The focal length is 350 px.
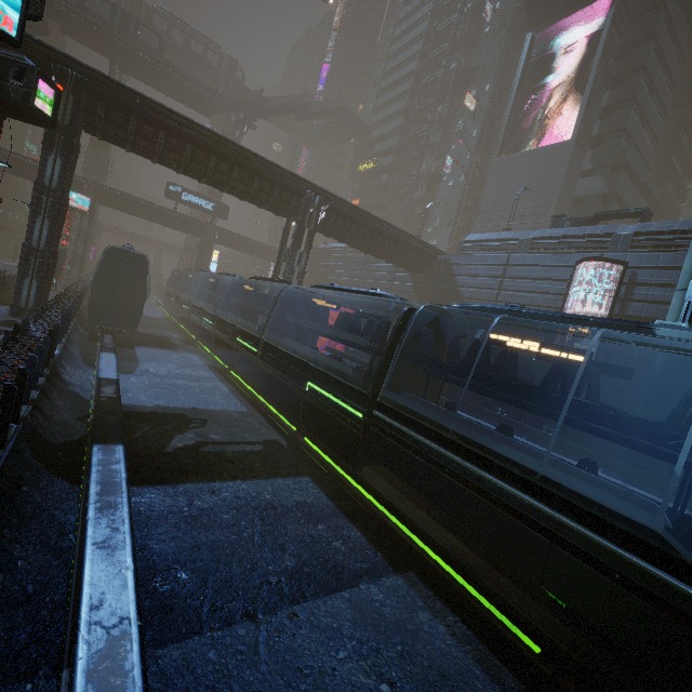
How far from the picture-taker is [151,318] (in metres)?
37.6

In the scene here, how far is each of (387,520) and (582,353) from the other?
21.0 ft

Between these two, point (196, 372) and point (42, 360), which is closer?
point (42, 360)

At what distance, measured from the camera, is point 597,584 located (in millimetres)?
4906

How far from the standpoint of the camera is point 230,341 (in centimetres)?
1948

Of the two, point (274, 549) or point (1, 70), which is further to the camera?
point (1, 70)

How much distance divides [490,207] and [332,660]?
4499 centimetres

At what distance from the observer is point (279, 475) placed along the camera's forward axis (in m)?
10.6

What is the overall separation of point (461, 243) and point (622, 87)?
24858 mm

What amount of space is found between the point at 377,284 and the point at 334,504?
99.1 feet

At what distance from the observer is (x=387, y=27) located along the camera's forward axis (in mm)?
66000

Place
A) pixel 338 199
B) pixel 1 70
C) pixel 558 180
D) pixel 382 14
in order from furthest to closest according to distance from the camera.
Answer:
pixel 382 14
pixel 558 180
pixel 338 199
pixel 1 70

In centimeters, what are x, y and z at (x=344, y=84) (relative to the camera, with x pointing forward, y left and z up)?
(7938, 37, 5990)

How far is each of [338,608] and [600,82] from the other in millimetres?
49578

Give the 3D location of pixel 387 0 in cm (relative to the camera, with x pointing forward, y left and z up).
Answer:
(7631, -918, 7619)

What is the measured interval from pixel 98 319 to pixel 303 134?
68.6 meters

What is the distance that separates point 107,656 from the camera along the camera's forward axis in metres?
3.89

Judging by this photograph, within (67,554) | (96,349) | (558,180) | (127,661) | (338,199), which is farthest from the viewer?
(558,180)

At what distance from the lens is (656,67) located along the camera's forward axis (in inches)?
1367

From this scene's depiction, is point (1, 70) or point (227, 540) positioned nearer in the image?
point (227, 540)

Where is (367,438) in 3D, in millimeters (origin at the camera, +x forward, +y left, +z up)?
(9617, -586, -2570)

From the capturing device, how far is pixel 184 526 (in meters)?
7.33

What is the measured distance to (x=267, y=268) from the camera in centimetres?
6394
